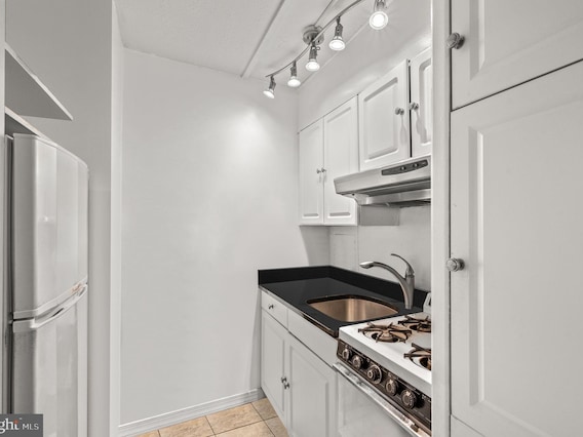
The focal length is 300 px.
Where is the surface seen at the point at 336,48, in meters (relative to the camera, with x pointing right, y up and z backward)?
(0.23, 0.87, -1.53)

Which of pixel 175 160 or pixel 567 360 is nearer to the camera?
pixel 567 360

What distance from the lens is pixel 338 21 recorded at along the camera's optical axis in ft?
5.07

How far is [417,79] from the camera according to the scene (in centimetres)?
134

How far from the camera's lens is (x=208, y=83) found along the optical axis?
227 cm

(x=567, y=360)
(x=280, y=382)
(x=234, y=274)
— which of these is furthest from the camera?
(x=234, y=274)

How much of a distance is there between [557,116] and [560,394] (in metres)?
0.53

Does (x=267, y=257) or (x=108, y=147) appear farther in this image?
(x=267, y=257)

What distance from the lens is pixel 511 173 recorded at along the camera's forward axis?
635mm

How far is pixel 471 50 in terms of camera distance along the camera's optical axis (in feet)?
2.39

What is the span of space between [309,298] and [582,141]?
1.64 m

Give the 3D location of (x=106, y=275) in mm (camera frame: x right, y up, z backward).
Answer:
(-968, -299, -1593)

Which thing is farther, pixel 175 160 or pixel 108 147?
pixel 175 160

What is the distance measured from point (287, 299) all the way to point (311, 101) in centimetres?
154

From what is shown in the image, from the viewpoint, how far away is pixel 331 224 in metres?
2.09

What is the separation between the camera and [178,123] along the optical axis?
218 centimetres

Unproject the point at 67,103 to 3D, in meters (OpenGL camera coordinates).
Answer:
(-1.12, 0.58, -1.53)

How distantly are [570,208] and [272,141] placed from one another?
2.15m

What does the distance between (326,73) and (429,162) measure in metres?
1.42

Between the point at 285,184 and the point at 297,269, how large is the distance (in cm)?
73

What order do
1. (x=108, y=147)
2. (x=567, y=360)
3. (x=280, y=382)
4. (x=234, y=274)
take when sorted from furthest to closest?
(x=234, y=274)
(x=280, y=382)
(x=108, y=147)
(x=567, y=360)

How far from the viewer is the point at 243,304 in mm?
2372

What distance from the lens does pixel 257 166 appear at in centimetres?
243
